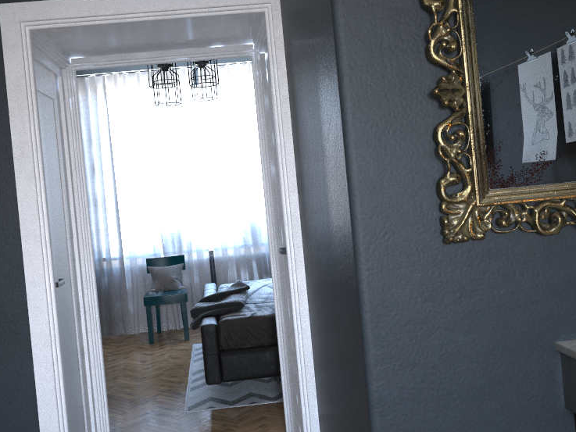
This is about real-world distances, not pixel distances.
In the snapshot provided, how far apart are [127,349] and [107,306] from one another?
0.88 metres

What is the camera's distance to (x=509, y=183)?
1804 mm

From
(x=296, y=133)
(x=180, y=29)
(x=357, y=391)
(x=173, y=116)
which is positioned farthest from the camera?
(x=173, y=116)

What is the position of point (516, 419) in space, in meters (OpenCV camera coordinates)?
(0.59, 0.53, 1.85)

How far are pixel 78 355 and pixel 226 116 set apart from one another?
4.24m

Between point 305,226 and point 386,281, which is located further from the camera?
point 305,226

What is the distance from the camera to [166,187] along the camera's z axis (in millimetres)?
7352

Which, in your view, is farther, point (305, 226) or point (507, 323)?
point (305, 226)

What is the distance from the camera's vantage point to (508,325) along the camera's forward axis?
6.03 feet

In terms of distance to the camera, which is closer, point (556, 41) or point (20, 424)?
point (556, 41)

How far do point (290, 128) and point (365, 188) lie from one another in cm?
113

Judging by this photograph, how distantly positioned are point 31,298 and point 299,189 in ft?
3.84

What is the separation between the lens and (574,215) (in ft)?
5.93

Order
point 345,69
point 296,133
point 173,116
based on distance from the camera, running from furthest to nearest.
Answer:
point 173,116
point 296,133
point 345,69

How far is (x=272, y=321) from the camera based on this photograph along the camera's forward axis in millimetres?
4780

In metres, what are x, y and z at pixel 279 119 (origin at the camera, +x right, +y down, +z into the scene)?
(-0.04, -0.40, 2.87)

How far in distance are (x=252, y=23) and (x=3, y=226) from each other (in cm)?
148

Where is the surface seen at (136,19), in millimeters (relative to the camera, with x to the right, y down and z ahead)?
(-624, -811, 2805)

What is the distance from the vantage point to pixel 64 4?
274cm

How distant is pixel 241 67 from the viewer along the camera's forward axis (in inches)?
291

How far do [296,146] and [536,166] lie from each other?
3.74 feet

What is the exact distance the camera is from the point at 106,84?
23.7 ft

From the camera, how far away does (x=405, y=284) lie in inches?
71.1
